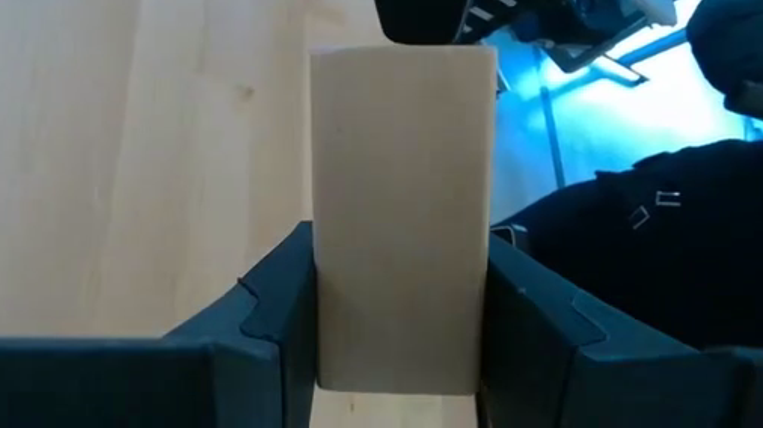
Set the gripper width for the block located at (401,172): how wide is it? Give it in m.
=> 0.03 m
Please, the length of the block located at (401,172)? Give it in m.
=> 0.06 m
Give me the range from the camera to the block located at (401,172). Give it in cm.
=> 9 cm
